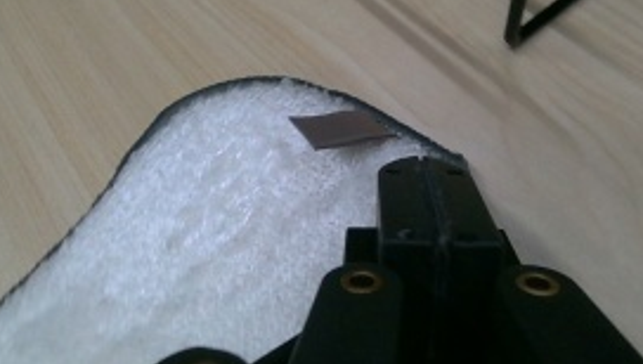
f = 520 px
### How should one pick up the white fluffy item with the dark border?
It should be pinched gently by its edge and lifted slowly, as it appears soft.

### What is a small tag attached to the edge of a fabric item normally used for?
It normally shows information such as the brand or the care instructions.

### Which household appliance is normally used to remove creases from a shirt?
A clothes iron.

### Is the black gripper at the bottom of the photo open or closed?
It appears closed.

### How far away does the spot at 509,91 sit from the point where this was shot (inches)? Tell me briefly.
The spot at 509,91 has a depth from the camera of 5.6 inches.

